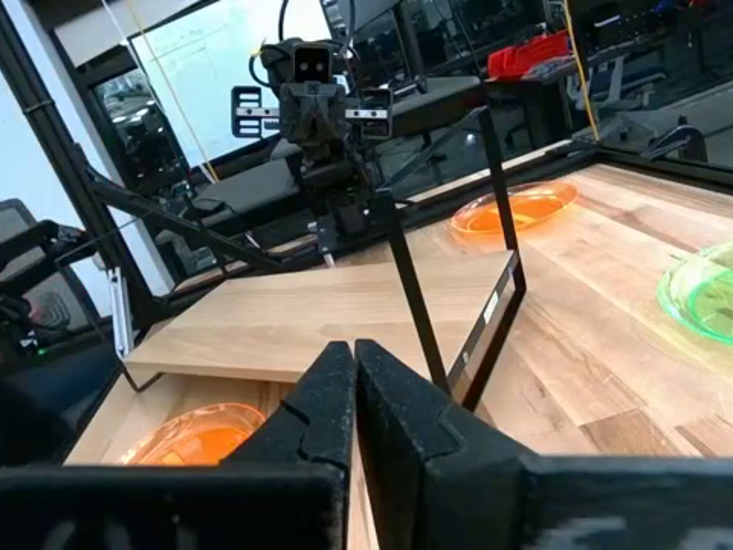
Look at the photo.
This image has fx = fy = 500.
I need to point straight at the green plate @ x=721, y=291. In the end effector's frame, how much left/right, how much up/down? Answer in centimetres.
Move 30.5 centimeters to the right and 8.5 centimeters down.
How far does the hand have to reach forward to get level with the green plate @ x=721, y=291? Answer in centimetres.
Estimated 25.0 centimeters.
